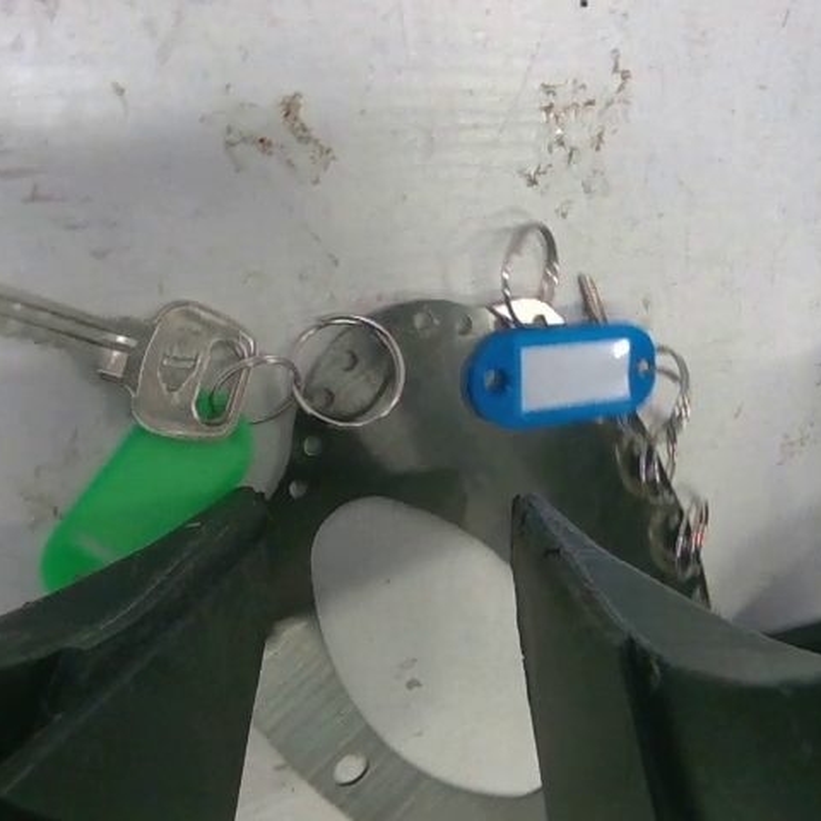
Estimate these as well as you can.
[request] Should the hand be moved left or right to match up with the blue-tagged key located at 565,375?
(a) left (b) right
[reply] (b) right
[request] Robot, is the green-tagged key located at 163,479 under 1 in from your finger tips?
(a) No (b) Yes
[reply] (a) No
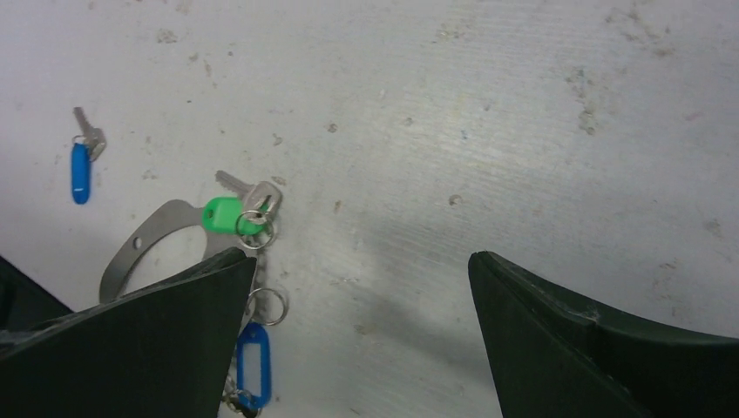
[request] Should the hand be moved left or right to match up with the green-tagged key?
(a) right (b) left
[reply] (b) left
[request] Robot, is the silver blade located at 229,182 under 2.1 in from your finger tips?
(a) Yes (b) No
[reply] (b) No
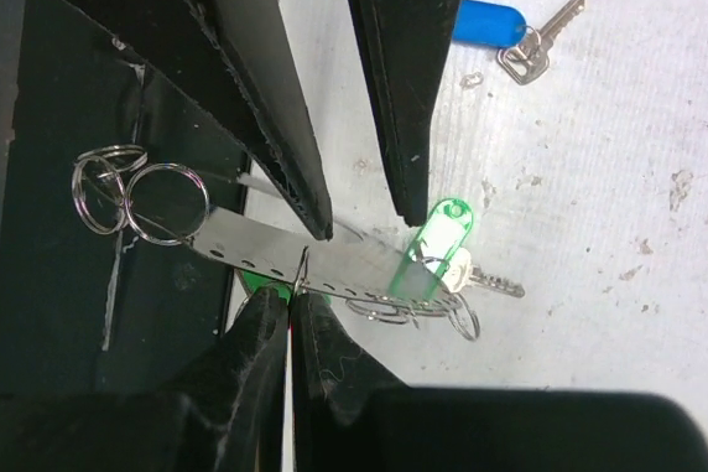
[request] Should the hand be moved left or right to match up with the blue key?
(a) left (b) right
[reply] (b) right
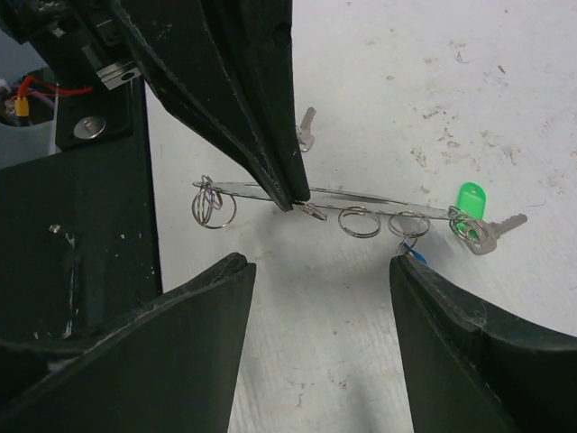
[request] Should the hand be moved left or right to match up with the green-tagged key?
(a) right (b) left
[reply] (a) right
